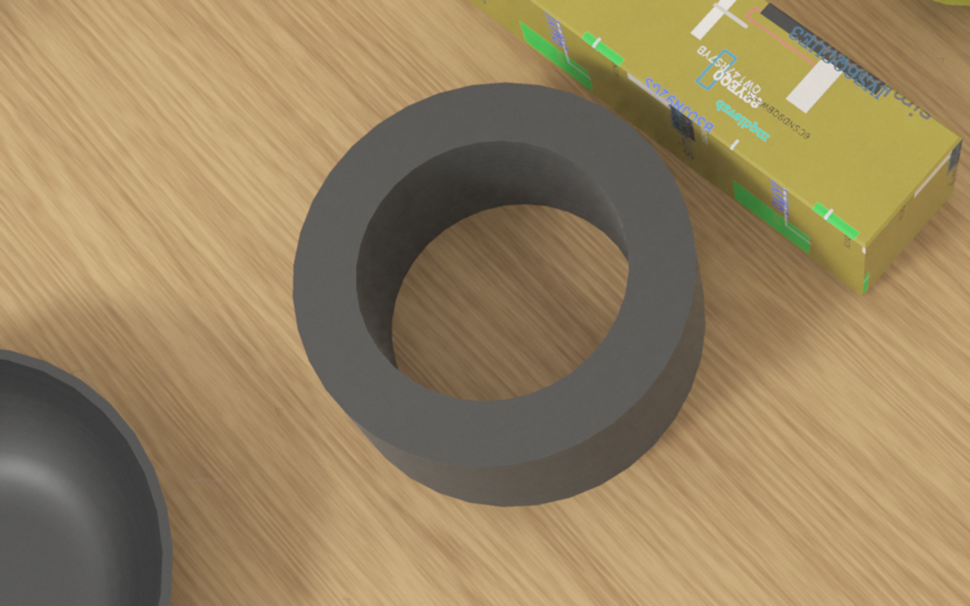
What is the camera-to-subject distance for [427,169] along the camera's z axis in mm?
537

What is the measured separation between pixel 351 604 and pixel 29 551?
9.9cm

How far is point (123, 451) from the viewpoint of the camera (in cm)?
54.0

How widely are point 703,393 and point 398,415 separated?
0.10 m

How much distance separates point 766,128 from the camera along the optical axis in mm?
526

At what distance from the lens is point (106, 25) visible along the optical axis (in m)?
0.62

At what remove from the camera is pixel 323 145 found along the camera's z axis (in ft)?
1.95

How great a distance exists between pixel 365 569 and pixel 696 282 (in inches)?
5.05

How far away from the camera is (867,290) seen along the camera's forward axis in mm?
548

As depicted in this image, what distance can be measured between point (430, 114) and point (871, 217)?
4.99 inches

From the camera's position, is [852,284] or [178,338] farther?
[178,338]

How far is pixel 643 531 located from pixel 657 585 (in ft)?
0.05

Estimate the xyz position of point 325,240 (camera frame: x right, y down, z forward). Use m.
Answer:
(-0.045, -0.018, 0.530)

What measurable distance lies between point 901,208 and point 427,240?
144mm

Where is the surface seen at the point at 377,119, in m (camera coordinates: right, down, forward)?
(-0.034, -0.058, 0.593)

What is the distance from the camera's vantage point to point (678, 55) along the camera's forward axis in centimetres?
53.8

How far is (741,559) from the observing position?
20.86 inches

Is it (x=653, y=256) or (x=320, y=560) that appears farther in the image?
(x=320, y=560)

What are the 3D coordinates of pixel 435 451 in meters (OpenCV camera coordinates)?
(-0.013, 0.040, 0.504)

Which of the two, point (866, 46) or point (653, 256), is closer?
point (653, 256)

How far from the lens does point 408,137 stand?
0.54 metres
